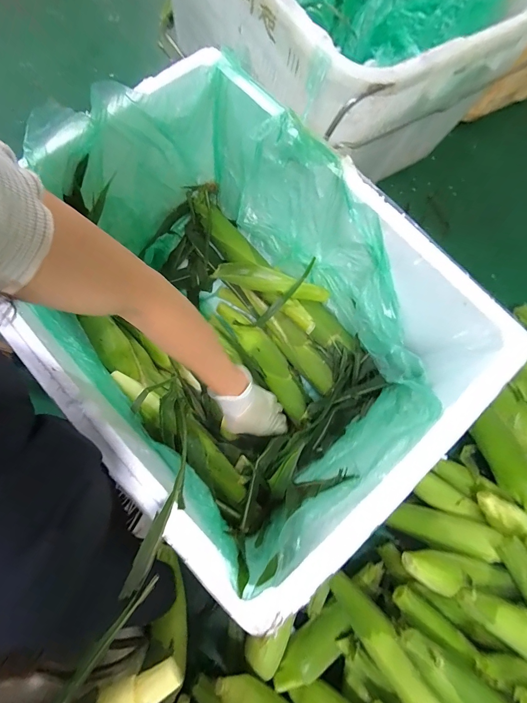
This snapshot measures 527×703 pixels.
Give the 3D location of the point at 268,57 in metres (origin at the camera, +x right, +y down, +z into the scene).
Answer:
(0.001, -0.479, 0.563)

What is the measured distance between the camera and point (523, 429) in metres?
0.690

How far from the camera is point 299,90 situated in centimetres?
55.2

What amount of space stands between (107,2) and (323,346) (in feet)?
3.400

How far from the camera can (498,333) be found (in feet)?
1.430

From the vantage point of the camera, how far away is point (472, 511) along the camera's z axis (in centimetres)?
64.2

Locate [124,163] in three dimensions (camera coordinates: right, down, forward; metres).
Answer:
(-0.213, -0.281, 0.486)

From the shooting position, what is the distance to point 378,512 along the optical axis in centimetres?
36.8

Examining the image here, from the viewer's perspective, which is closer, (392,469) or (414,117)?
(392,469)

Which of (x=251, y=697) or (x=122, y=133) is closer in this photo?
(x=122, y=133)

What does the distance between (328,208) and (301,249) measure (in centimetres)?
11.4

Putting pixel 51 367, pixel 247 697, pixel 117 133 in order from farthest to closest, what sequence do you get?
pixel 247 697, pixel 117 133, pixel 51 367

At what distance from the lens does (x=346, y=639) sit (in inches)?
21.61

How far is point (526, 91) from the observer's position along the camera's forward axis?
87.2cm

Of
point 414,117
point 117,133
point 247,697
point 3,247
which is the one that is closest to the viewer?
point 3,247

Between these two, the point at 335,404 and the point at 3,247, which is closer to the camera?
the point at 3,247

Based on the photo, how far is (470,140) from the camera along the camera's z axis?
0.909 meters

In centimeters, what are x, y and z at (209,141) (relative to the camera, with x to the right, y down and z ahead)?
(-10.0, -36.2, 58.1)

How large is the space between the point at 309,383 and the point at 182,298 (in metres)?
0.349

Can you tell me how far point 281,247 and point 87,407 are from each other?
1.513ft

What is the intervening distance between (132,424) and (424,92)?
60.9 cm

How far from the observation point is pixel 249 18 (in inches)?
21.45

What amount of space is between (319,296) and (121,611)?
0.526 m
